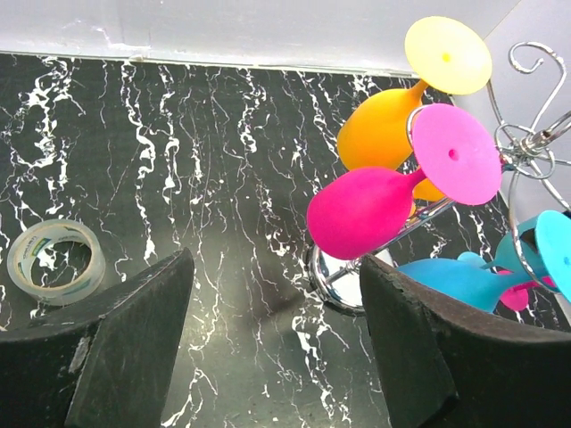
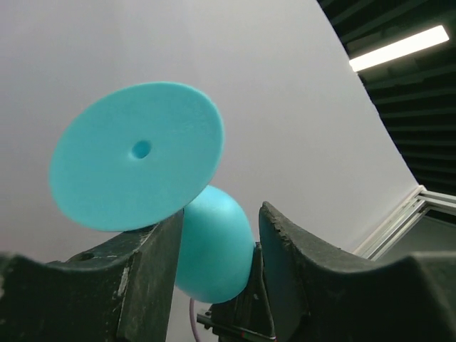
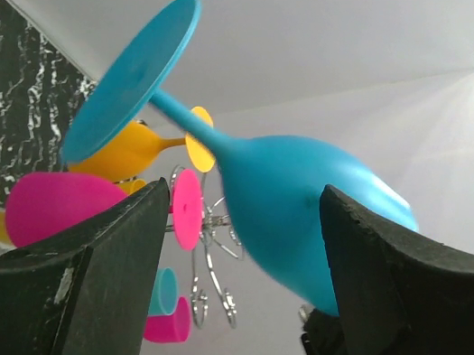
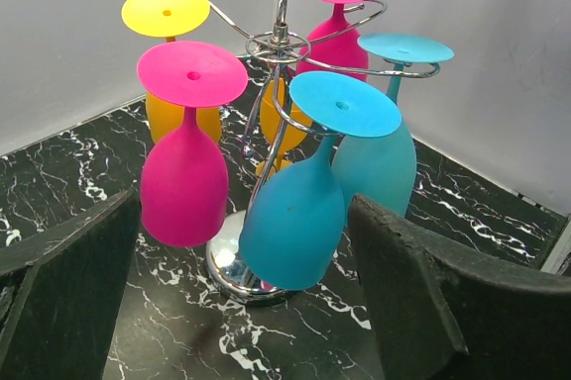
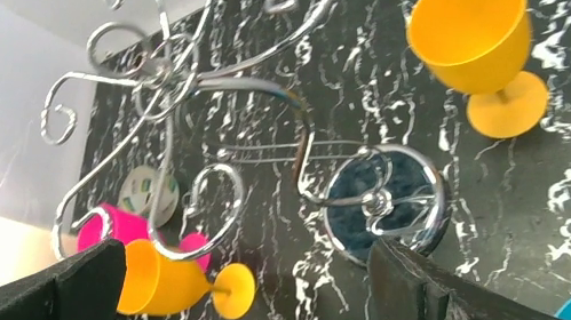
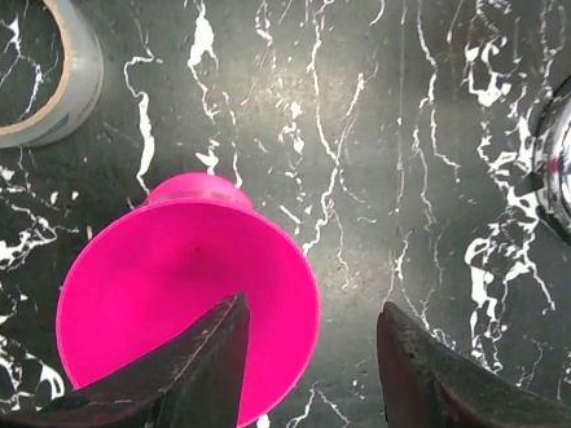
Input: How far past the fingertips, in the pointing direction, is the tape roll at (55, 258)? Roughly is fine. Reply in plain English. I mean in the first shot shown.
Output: About 158 millimetres.
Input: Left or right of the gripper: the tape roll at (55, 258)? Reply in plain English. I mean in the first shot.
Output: Left, I think.
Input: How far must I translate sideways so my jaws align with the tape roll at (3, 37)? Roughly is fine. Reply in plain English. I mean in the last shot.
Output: Roughly 173 millimetres left.
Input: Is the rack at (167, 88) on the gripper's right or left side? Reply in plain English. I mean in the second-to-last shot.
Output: Left for the rack at (167, 88).
